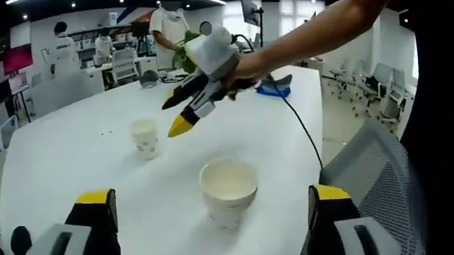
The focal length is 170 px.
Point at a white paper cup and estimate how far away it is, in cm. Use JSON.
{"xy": [144, 129], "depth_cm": 36.8}
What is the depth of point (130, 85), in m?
1.083
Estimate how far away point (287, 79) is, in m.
0.750
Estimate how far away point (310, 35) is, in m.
0.238
